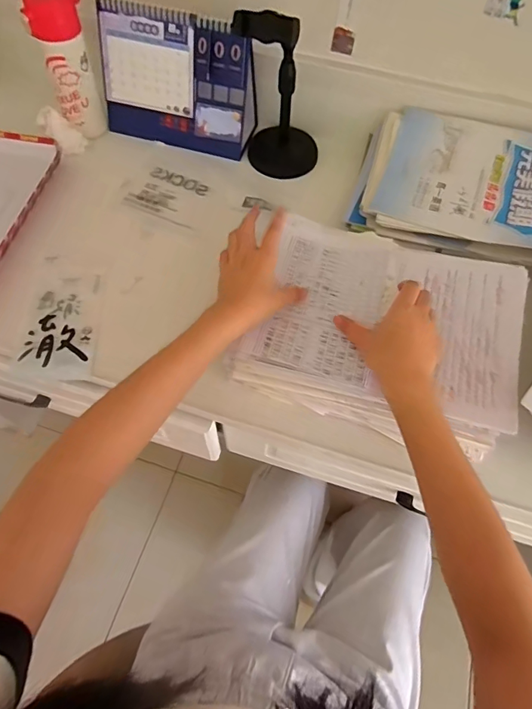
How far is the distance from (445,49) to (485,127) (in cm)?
12.4

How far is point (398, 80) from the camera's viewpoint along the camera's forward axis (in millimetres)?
637

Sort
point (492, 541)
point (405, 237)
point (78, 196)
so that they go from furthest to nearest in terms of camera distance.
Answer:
point (78, 196) > point (405, 237) > point (492, 541)

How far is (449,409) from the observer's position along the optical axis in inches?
18.27

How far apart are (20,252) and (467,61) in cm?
65.5

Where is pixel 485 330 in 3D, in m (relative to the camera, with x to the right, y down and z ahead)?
(0.245, -0.028, 0.504)

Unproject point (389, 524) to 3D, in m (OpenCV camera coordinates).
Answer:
(0.186, 0.254, 0.690)

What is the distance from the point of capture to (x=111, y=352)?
55.3cm

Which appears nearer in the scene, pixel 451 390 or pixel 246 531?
pixel 451 390

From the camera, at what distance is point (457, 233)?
1.896 ft

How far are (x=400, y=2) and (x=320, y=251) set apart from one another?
0.339 m

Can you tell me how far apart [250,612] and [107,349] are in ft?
1.255

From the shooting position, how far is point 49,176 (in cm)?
66.8

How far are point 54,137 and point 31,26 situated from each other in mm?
148

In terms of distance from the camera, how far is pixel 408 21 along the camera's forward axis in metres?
0.574

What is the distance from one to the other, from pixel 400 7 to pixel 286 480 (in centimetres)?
68.1

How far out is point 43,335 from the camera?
556 mm

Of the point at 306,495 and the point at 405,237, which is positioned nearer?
the point at 405,237

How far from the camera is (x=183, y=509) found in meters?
1.144

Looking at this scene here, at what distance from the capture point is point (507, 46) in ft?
1.866

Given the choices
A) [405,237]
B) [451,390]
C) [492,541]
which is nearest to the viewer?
[492,541]

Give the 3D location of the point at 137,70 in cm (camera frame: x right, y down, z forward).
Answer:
(-19.1, -42.3, 65.7)
